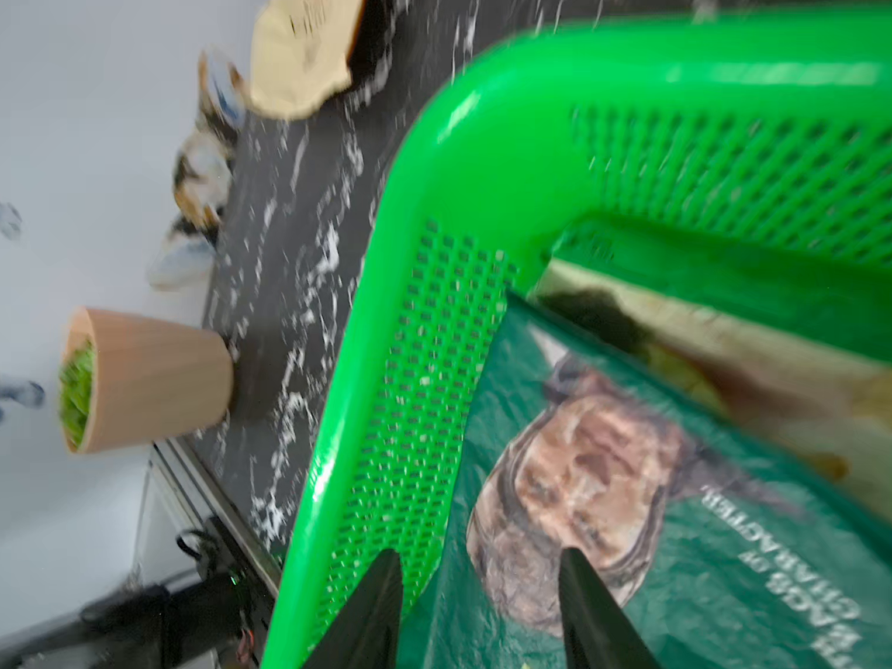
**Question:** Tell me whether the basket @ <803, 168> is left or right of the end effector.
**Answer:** Right

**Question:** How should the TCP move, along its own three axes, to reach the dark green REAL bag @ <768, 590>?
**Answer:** 0.094m right / 0.038m down / 0.020m forward

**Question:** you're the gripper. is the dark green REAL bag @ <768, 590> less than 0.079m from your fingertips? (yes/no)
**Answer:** No

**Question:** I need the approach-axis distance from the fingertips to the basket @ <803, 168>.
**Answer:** 0.065m

